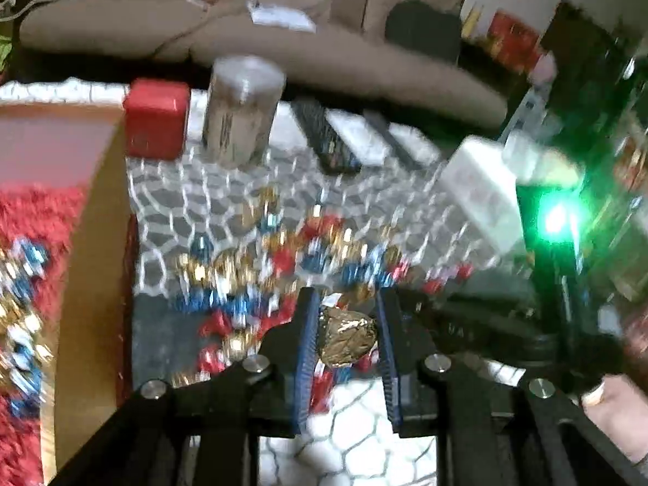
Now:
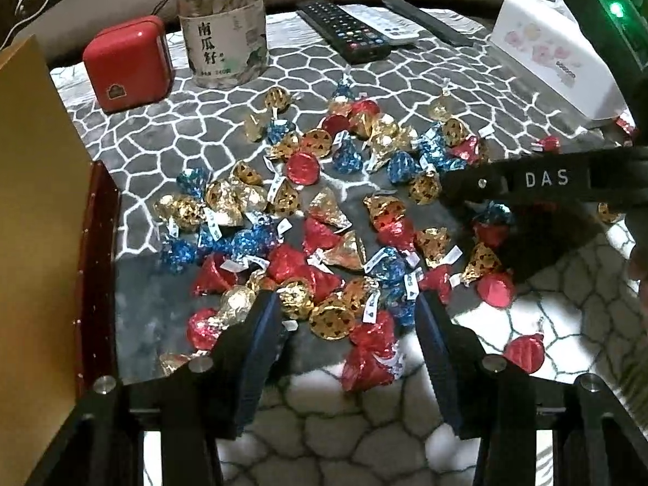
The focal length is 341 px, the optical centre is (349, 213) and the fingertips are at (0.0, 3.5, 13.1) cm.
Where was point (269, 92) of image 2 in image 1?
[262, 189]
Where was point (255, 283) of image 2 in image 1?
[248, 336]
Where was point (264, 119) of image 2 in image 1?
[258, 213]
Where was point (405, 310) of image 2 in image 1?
[341, 372]
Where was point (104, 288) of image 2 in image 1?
[129, 315]
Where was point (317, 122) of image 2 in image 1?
[296, 225]
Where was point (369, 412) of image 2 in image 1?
[311, 430]
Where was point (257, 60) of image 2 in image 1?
[257, 156]
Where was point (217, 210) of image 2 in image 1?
[222, 279]
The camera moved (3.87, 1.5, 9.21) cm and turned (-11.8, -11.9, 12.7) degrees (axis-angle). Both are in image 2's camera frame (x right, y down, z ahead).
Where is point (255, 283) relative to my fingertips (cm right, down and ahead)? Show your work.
In image 1: (248, 336)
Lens distortion: small
With the camera's turn undone = (248, 336) rotated by (11.8, 11.9, -12.7) degrees = (344, 269)
Parallax in x = 344 - 255 = 89 px
Pixels from centre = 344 - 349 = -5 px
Depth = (focal length * move right - pixels from centre * move ahead) / parallax = (341 * 3.87 - (-5) * 9.21) / 89 = (1319.67 - (-46.05)) / 89 = 1365.72 / 89 = 15.3 cm
Right of the camera ~ -4.4 cm
Down from the camera ~ 3.3 cm
Offset = (right, down, depth) - fingertips = (-4.4, 3.3, 15.3) - (0.0, 3.5, 13.1) = (-4.4, -0.2, 2.2) cm
Between the fingers? no
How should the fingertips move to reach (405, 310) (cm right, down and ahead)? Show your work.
In image 1: (341, 372)
Lens distortion: small
With the camera's turn undone = (341, 372) rotated by (11.8, 11.9, -12.7) degrees = (437, 287)
Parallax in x = 437 - 405 = 32 px
Pixels from centre = 437 - 349 = 88 px
Depth = (focal length * move right - pixels from centre * move ahead) / parallax = (341 * 3.87 - 88 * 9.21) / 32 = (1319.67 - 810.48) / 32 = 509.19 / 32 = 15.9 cm
Right of the camera ~ 2.7 cm
Down from the camera ~ 4.7 cm
Offset = (right, down, depth) - fingertips = (2.7, 4.7, 15.9) - (0.0, 3.5, 13.1) = (2.7, 1.2, 2.8) cm
Between the fingers? no
